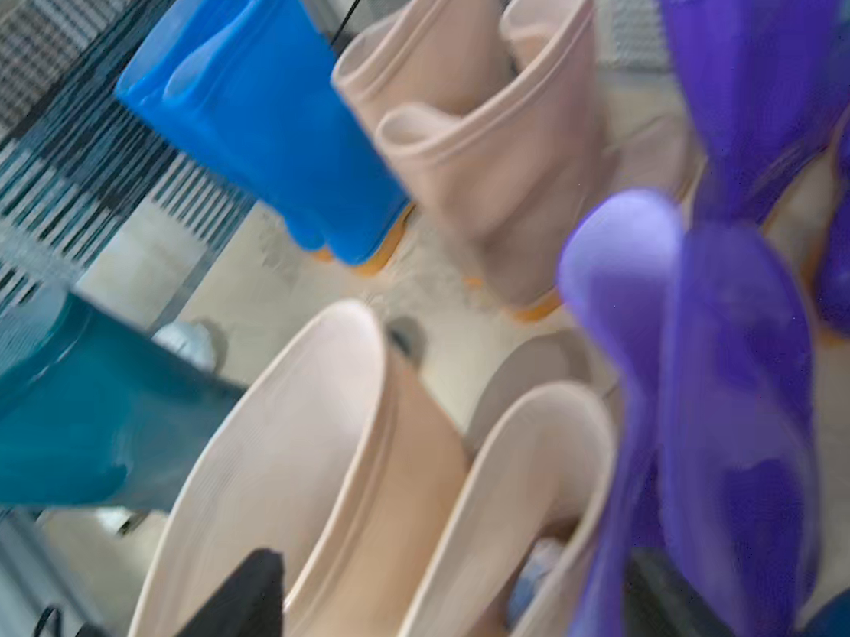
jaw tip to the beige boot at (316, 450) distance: 17 centimetres
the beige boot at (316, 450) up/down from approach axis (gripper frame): 9 centimetres down
